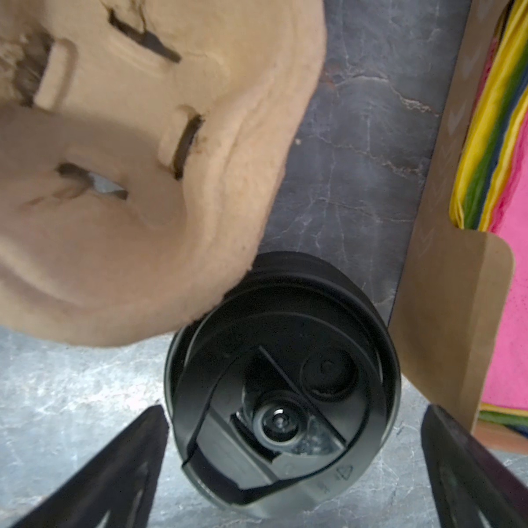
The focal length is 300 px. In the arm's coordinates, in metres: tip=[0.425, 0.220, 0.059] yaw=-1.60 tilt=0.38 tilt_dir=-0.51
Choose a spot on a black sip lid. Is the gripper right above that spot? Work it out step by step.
Black sip lid: at (280, 365)
Spot straight below the gripper: (288, 415)
Gap right in the image ≈ -0.001 m
Gap up in the image ≈ 0.016 m
Image right, in the arm's axes = (cos(yaw), sin(yaw)) = (cos(-1.60), sin(-1.60)) = (-0.029, -1.000)
Image up, in the arm's axes = (-sin(yaw), cos(yaw)) = (1.000, -0.029)
Move = gap right × image right + gap up × image up = -0.001 × (-0.029, -1.000) + 0.016 × (1.000, -0.029) = (0.016, 0.001) m
Goal = tip + move = (0.425, 0.220) + (0.016, 0.001) = (0.441, 0.221) m
Distance to move = √(0.016² + 0.001²) = 0.016 m
Lined up (within 0.02 m)? 0.016 < 0.02, so yes
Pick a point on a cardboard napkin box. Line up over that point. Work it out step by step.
Cardboard napkin box: at (447, 297)
Spot straight below the gripper: (288, 415)
Gap right in the image ≈ 0.061 m
Gap up in the image ≈ 0.034 m
Image right, in the arm's axes = (cos(yaw), sin(yaw)) = (cos(-1.60), sin(-1.60)) = (-0.029, -1.000)
Image up, in the arm's axes = (-sin(yaw), cos(yaw)) = (1.000, -0.029)
Move = gap right × image right + gap up × image up = 0.061 × (-0.029, -1.000) + 0.034 × (1.000, -0.029) = (0.032, -0.062) m
Goal = tip + move = (0.425, 0.220) + (0.032, -0.062) = (0.457, 0.158) m
Distance to move = √(0.032² + (-0.062)²) = 0.070 m
Already lined up (within 0.02 m)? 0.070 ≥ 0.02, so no
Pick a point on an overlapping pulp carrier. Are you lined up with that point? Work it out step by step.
Overlapping pulp carrier: at (72, 183)
Spot straight below the gripper: (288, 415)
Gap right in the image ≈ -0.066 m
Gap up in the image ≈ 0.072 m
Image right, in the arm's axes = (cos(yaw), sin(yaw)) = (cos(-1.60), sin(-1.60)) = (-0.029, -1.000)
Image up, in the arm's axes = (-sin(yaw), cos(yaw)) = (1.000, -0.029)
Move = gap right × image right + gap up × image up = -0.066 × (-0.029, -1.000) + 0.072 × (1.000, -0.029) = (0.074, 0.064) m
Goal = tip + move = (0.425, 0.220) + (0.074, 0.064) = (0.499, 0.284) m
Distance to move = √(0.074² + 0.064²) = 0.098 m
Lined up (within 0.02 m)? 0.098 ≥ 0.02, so no
